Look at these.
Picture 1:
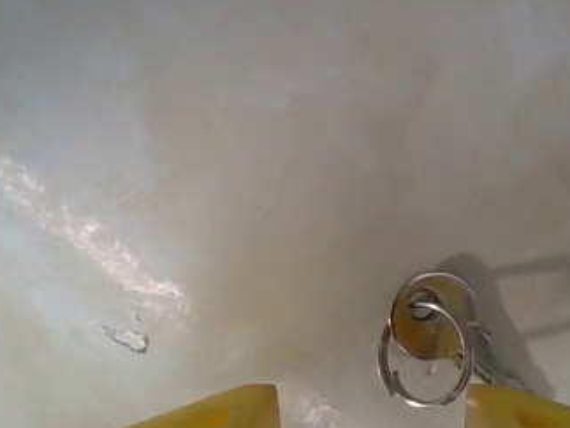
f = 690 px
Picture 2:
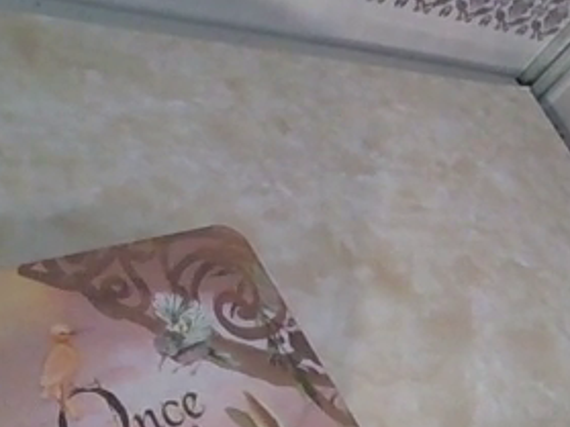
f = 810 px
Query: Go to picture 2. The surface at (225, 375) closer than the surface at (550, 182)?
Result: yep
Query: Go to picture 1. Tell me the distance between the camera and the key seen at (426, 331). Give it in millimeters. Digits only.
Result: 108
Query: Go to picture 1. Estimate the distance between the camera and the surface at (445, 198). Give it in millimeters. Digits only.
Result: 103
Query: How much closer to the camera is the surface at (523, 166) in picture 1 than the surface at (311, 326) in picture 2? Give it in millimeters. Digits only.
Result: 395
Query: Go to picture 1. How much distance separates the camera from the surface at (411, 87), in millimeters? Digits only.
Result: 99
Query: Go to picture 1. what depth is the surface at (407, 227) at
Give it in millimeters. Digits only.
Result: 105
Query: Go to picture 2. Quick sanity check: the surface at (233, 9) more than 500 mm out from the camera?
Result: yep
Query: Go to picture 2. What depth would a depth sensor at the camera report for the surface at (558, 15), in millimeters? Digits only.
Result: 846
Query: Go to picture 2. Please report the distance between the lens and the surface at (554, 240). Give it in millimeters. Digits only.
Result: 699
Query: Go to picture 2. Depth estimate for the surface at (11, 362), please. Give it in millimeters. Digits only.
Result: 293
